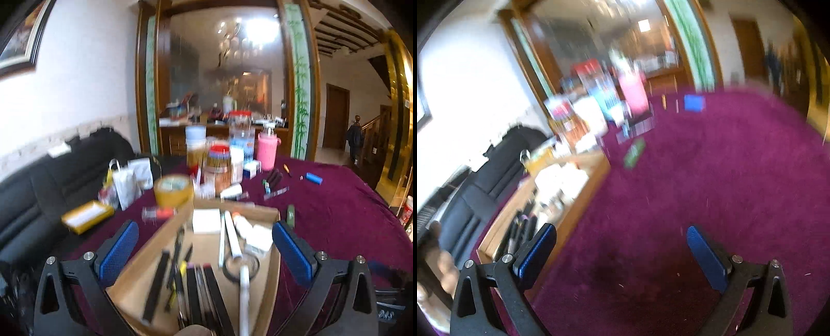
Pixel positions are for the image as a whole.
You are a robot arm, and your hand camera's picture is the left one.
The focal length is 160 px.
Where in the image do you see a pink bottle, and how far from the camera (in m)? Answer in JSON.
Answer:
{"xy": [267, 151], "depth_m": 0.573}

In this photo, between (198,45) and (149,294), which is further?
(198,45)

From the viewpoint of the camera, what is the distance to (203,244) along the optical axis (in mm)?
279

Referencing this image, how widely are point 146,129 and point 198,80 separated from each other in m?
0.773

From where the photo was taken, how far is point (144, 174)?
3.666 ft

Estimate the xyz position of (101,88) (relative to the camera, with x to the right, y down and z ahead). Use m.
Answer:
(-1.031, -0.838, 1.154)

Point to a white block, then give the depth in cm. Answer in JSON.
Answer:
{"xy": [206, 220], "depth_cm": 31.7}

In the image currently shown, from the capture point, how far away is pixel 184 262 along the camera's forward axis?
0.236m

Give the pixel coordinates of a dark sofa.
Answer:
(52, 186)

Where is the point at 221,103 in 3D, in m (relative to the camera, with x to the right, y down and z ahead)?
(0.151, -0.678, 1.412)

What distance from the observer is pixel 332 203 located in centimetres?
36.7

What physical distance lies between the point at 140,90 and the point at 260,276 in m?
1.768

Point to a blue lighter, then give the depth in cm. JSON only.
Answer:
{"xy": [313, 178], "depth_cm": 50.2}

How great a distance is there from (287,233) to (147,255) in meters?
0.230

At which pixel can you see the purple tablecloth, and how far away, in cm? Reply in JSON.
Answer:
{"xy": [335, 220], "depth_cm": 30.2}

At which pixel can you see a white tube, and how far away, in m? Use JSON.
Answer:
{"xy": [232, 236], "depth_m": 0.260}

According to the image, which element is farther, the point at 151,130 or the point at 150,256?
the point at 151,130

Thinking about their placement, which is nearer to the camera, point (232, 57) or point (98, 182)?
point (98, 182)

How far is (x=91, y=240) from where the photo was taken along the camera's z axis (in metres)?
0.262

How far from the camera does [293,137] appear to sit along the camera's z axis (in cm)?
118.8

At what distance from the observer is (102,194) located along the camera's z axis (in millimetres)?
908

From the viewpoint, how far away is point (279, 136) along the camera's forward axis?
1204 mm
